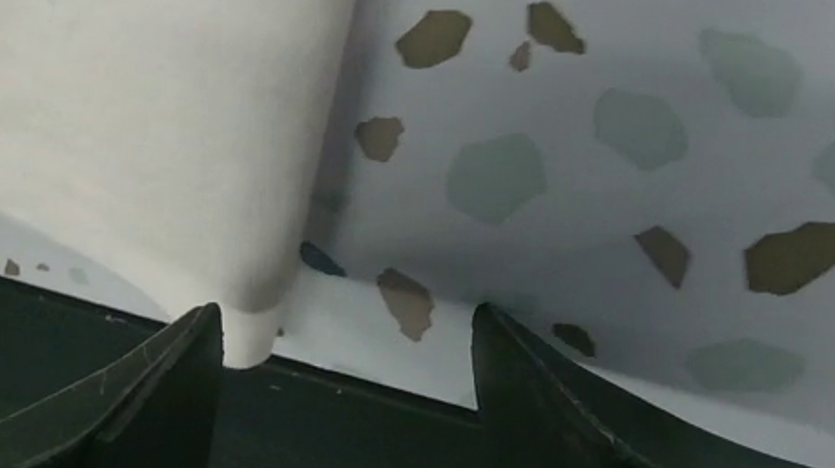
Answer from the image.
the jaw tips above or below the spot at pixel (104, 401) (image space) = above
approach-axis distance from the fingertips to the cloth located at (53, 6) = 3.9 centimetres
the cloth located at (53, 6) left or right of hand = left
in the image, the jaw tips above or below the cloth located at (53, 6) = below
